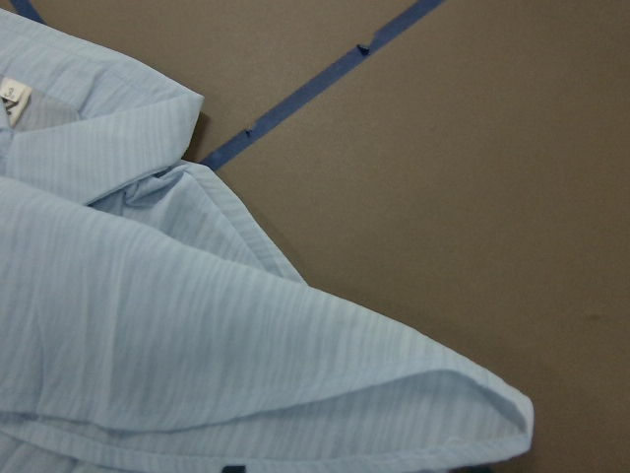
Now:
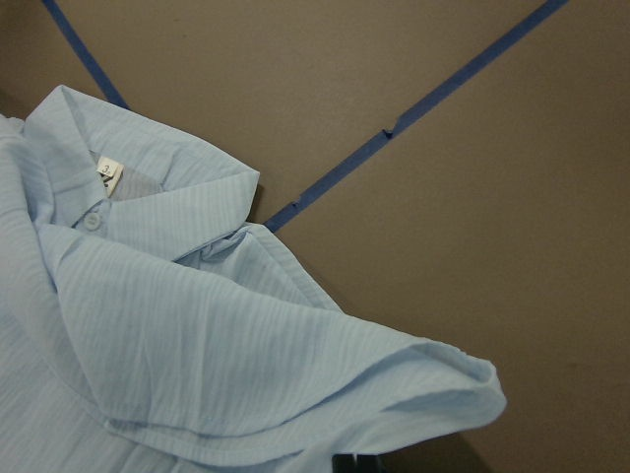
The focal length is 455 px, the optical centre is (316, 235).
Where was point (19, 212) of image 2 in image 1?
out of view
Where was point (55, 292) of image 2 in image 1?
out of view
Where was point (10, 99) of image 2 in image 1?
out of view
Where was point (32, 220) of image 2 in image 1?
out of view
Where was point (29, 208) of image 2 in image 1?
out of view
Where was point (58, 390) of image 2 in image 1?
out of view
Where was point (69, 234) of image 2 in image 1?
out of view
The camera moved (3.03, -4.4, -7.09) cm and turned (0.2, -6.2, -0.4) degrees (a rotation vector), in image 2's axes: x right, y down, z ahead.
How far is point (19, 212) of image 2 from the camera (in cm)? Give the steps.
In image 1: out of view, so can't triangulate
Depth by eye ≈ 27.3 cm
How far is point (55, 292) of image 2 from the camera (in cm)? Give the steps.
In image 1: out of view, so can't triangulate
Depth by eye ≈ 25.3 cm
